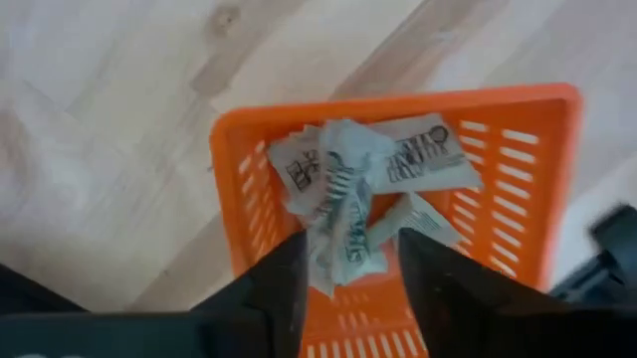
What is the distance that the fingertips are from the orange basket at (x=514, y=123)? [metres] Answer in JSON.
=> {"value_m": 0.072}
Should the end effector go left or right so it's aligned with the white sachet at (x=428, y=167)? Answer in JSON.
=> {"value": "right"}
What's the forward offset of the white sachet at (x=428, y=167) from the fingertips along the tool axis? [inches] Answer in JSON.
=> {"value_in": 1.2}
